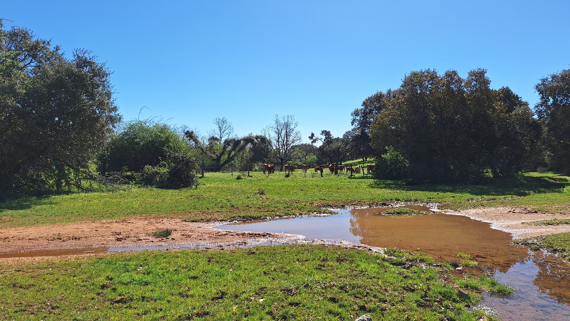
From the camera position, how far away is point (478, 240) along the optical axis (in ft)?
36.3

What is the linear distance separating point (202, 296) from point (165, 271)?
1798mm

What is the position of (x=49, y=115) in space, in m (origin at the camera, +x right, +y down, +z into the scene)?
(-15.11, -2.91, 20.31)

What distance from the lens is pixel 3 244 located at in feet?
32.9

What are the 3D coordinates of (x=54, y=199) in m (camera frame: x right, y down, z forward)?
(-13.31, 2.27, 18.28)

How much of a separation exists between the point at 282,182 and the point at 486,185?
17.6 metres

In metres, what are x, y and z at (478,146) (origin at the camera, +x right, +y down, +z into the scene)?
(17.92, -1.25, 29.28)

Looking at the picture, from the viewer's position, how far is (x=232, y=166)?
161ft

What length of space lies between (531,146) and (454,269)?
29.1 metres

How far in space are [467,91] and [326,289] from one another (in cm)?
2961

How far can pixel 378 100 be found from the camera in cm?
5253

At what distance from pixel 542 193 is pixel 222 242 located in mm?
23515

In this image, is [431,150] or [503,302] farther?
[431,150]

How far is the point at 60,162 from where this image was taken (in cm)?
2159

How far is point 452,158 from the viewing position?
98.2ft

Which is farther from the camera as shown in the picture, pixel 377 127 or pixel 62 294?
pixel 377 127

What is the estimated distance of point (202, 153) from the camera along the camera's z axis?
1583 inches

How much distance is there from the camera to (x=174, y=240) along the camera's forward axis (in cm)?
1084

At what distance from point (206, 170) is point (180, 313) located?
1968 inches

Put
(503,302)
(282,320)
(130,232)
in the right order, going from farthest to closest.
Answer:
(130,232), (503,302), (282,320)

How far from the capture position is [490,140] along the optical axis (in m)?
29.4

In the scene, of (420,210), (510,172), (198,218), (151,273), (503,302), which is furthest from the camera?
(510,172)
